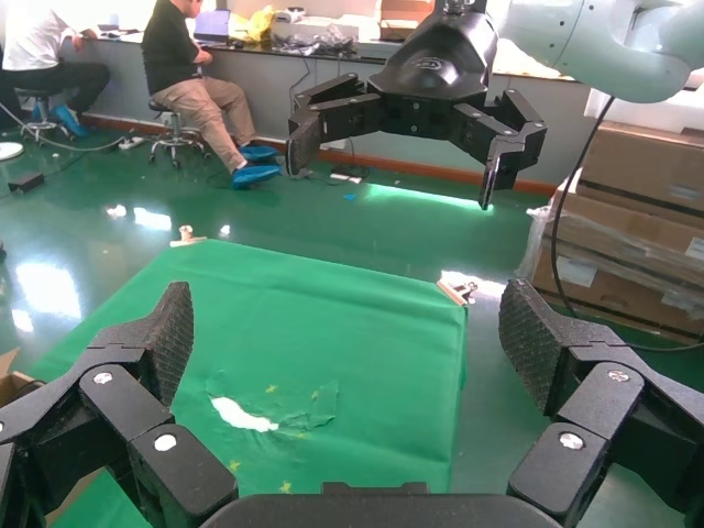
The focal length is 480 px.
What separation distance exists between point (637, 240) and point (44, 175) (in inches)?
134.86

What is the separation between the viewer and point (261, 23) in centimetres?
339.9

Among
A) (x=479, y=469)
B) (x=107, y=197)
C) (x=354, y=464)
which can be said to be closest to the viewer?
(x=354, y=464)

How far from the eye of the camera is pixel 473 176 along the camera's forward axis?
3308 millimetres

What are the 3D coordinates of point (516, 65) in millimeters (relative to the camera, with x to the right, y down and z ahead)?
(964, -1174, 2906)

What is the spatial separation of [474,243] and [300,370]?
6.831 feet

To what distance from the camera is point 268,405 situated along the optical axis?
2.065ft

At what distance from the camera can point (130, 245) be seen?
2441 mm

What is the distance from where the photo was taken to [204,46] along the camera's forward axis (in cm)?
341.6

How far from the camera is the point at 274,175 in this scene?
317.7cm

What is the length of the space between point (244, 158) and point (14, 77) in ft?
6.807

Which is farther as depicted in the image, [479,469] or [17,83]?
[17,83]

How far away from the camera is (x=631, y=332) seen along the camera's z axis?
6.568ft

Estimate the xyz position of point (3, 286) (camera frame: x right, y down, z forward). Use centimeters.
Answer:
(-160.2, 10.3, 207.3)

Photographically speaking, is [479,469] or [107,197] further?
[107,197]

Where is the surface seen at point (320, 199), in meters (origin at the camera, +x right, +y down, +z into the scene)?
(-0.202, -0.400, 2.985)

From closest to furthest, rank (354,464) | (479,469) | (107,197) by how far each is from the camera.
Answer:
(354,464), (479,469), (107,197)

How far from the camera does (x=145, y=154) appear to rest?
3.506 metres

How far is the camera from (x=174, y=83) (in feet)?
10.122

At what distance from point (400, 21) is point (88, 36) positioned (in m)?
2.399

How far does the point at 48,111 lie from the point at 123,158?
98.4 cm

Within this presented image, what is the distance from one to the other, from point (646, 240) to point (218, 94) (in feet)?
8.812

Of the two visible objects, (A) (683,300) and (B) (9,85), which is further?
(B) (9,85)
